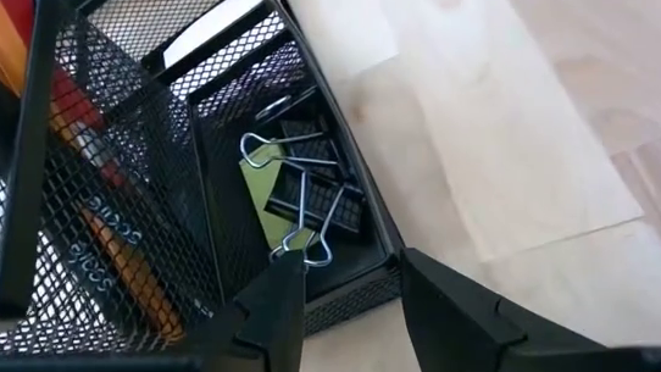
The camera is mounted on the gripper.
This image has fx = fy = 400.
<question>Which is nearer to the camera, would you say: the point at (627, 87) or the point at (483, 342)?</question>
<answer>The point at (483, 342).</answer>
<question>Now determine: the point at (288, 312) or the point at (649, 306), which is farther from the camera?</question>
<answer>The point at (649, 306).</answer>
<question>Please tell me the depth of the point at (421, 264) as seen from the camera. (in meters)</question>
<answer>Around 0.094 m.</answer>
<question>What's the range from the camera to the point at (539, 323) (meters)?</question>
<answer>Around 0.067 m.</answer>
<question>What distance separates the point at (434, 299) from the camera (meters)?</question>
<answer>Around 0.082 m.</answer>
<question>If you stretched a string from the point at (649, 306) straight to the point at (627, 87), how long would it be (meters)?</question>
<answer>Around 0.127 m.</answer>
